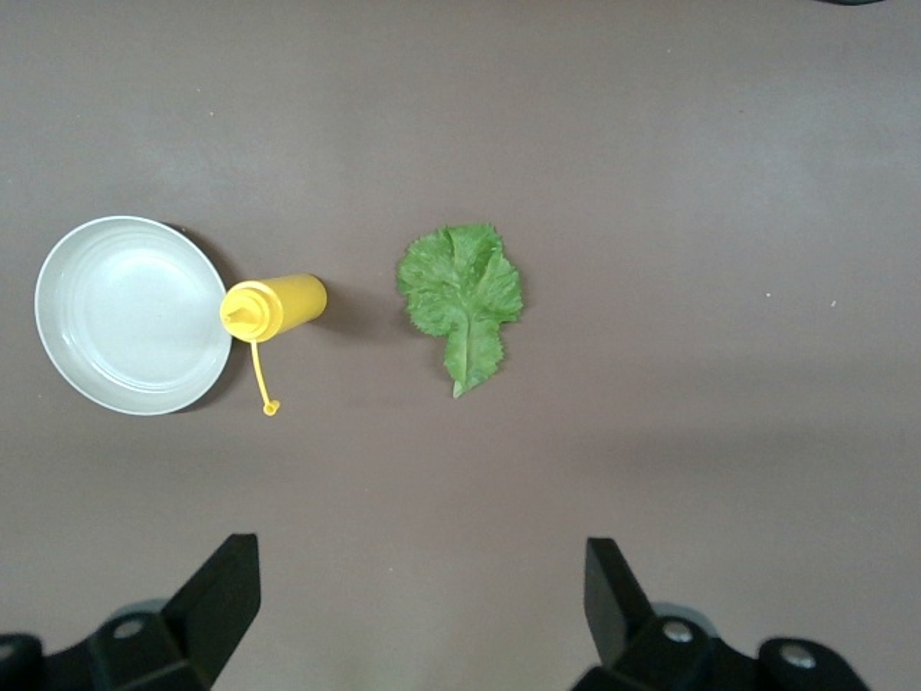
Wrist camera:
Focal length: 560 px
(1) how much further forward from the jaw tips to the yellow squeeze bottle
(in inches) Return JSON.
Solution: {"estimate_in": 10}
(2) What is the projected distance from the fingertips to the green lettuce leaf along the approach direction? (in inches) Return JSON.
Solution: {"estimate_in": 15}
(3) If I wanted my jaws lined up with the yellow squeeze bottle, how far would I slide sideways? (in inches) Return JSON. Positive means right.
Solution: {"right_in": -5}
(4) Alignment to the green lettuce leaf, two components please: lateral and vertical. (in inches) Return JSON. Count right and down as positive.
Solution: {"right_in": 0, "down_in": -3}
